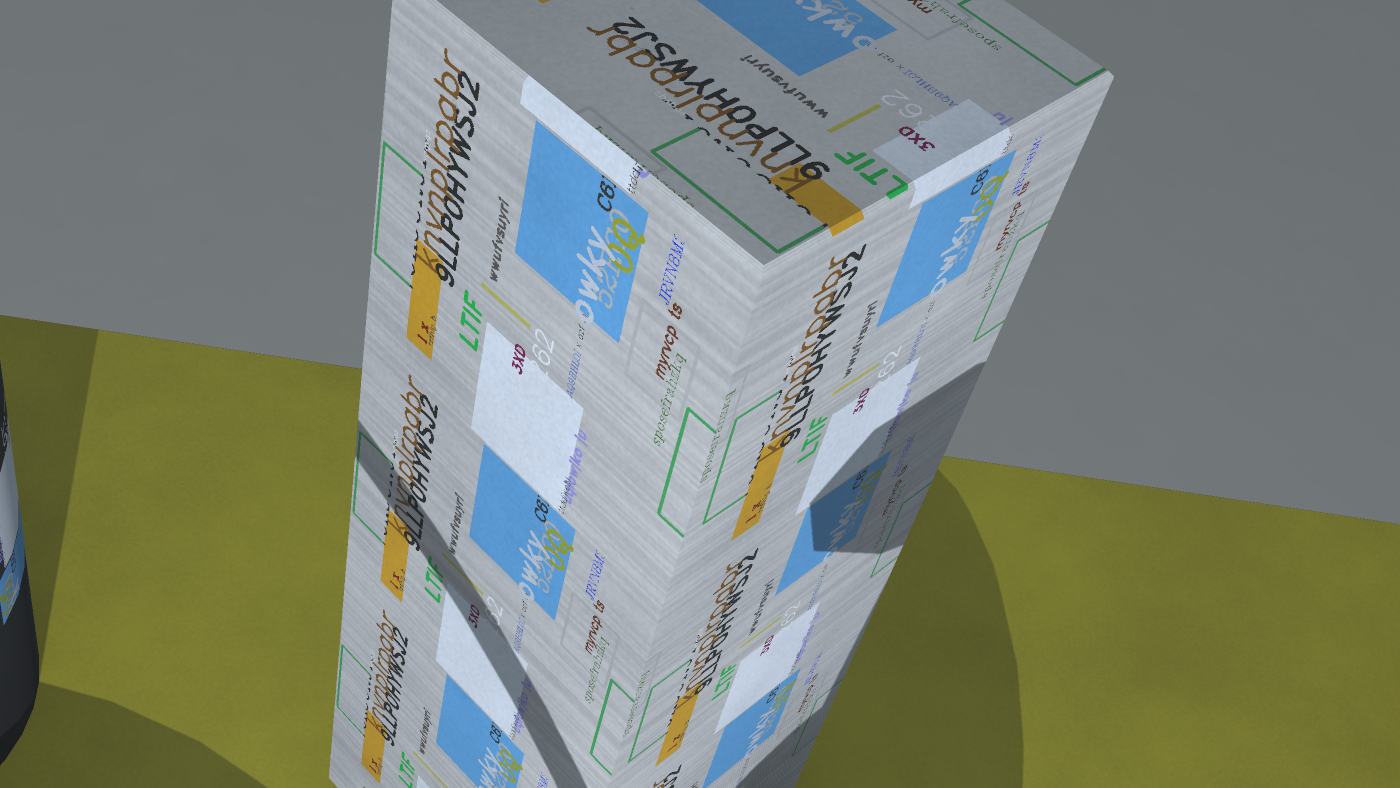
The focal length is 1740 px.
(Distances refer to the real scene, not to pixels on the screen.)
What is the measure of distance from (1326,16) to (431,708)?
6.494 ft

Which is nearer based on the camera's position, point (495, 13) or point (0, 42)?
point (495, 13)

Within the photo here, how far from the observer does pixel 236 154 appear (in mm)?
1520

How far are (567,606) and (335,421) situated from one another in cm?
18.8

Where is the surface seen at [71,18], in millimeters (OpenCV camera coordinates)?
(-579, -346, 1603)

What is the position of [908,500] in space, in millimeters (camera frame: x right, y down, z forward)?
(36, 19, 303)

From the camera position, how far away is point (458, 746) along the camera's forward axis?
315mm

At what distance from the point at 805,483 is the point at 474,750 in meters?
0.092

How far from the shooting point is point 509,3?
0.226 metres

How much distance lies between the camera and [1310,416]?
156.2 centimetres

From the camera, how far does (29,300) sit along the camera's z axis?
1358mm

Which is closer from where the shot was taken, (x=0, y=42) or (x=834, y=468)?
(x=834, y=468)

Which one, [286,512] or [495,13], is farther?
[286,512]

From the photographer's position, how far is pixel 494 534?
0.271 m

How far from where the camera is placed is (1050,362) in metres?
1.543

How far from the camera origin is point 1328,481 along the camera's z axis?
1508mm

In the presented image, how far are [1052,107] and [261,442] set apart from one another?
0.829ft

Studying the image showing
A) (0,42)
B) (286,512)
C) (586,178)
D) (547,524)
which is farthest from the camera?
(0,42)

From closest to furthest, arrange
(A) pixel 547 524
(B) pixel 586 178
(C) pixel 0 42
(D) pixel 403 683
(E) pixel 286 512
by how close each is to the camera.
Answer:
(B) pixel 586 178, (A) pixel 547 524, (D) pixel 403 683, (E) pixel 286 512, (C) pixel 0 42

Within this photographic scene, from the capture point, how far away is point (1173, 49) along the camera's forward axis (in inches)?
76.46

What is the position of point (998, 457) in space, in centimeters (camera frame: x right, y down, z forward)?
(24.9, 5.3, 144.9)

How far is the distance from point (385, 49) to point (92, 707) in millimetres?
1363

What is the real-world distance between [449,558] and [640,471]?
6.3cm
